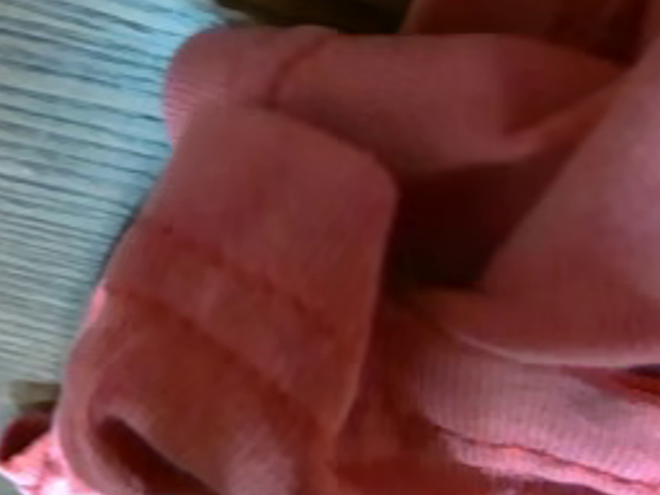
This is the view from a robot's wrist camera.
Depth-wise, the spot at (143, 21) or the spot at (230, 429): which comes first? Answer: spot at (230, 429)
From where this photo was taken, how far away is the spot at (542, 112) (inches)? Digits only. Answer: 3.1
what depth is the spot at (308, 94) at
Give it in inches. Digits only. Answer: 3.3
Quick one: depth of the spot at (429, 101) (inches)? Digits only. Answer: 3.2
